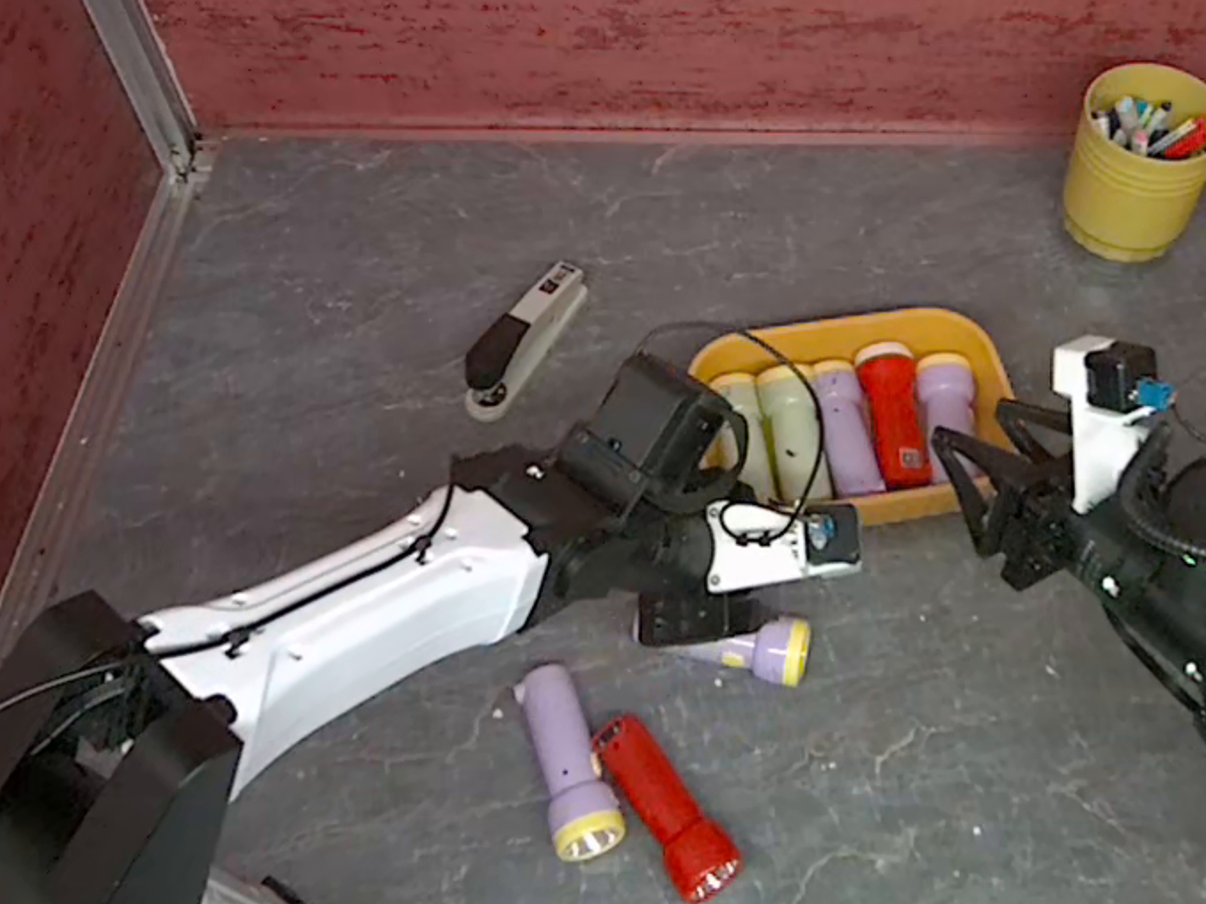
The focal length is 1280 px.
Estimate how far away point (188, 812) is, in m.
0.432
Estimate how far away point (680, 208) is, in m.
1.188
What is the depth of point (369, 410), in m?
1.048
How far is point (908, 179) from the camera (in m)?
1.211
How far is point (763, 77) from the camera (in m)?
1.209
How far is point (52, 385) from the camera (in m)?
1.056
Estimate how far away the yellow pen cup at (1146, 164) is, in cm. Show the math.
Actual span ≈ 17.6 cm
Edge pixels: (1122, 266), (1169, 63)
Span in pixels = √((1169 - 1122)² + (266 - 63)²) = 208 px
Distance = focal length × actual span / span in pixels = 1280 × 17.6 / 208 = 108.3 cm
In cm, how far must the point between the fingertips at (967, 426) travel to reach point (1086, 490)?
9.7
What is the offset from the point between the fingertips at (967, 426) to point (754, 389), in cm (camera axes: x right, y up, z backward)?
-13.0, 0.3, -19.9
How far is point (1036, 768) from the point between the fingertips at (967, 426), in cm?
25.4
